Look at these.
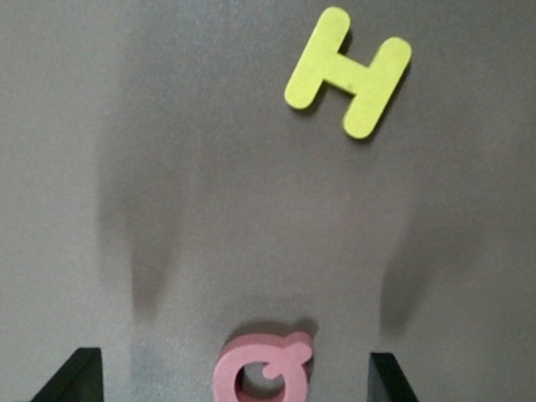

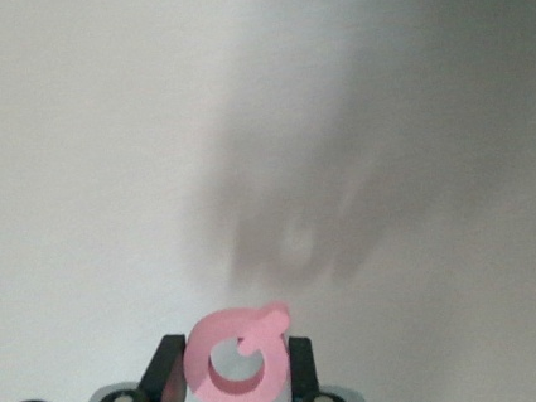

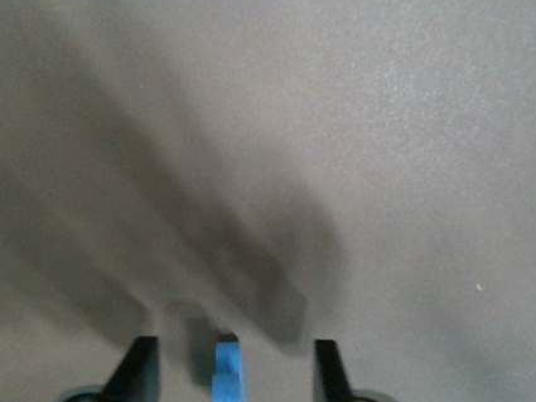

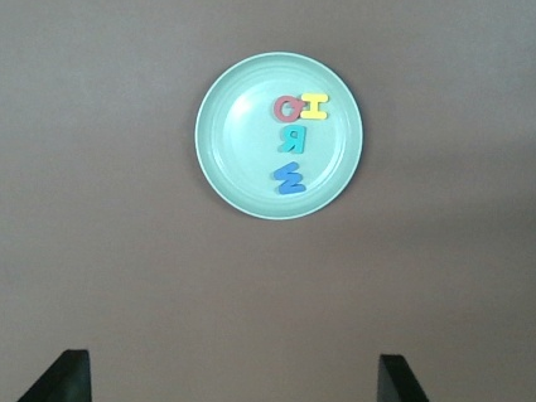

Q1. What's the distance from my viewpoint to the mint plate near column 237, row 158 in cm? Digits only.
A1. 60.6

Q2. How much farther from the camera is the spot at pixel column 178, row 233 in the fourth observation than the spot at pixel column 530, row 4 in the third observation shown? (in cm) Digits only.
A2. 50.3

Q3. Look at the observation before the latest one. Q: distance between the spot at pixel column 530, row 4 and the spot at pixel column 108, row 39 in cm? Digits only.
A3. 11.3

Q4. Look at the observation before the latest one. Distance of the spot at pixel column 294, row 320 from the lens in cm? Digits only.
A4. 16.6

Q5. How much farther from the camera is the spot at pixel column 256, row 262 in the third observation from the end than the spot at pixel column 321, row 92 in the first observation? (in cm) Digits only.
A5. 4.0

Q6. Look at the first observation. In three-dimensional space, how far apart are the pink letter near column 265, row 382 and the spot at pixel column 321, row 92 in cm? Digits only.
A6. 10.1

